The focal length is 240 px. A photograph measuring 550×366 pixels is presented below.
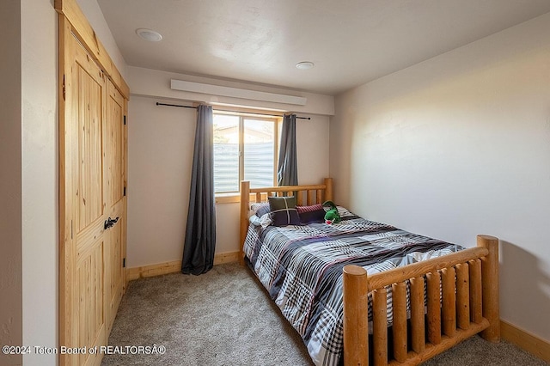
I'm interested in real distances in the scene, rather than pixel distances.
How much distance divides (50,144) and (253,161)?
263 cm

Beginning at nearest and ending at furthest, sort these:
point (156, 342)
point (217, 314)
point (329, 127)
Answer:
point (156, 342)
point (217, 314)
point (329, 127)

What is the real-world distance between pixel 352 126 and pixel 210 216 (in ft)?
7.40

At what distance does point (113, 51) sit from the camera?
6.68 feet

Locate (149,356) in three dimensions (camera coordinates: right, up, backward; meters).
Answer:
(-0.88, -1.22, -1.70)

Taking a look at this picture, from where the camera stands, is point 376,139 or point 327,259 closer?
point 327,259

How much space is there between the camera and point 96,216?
1622mm

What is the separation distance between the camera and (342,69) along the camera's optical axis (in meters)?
2.66

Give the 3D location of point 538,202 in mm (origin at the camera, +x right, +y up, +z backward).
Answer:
(1845, -135, -1700)

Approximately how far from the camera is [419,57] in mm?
2338

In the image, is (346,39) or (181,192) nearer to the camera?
(346,39)

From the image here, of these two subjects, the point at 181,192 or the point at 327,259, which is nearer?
the point at 327,259

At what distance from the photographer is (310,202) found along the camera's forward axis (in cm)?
366

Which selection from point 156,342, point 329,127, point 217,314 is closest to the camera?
point 156,342

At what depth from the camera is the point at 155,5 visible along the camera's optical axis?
5.28 ft

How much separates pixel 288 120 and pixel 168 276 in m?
2.54

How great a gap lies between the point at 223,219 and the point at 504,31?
326cm

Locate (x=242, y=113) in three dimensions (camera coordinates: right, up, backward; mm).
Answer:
(-445, 956, -3354)

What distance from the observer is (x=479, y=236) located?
188 cm

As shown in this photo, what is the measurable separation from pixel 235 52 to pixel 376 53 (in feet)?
4.33

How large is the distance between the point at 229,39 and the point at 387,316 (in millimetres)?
2322

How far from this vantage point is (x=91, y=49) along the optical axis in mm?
1406

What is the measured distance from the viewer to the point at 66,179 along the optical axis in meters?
1.11
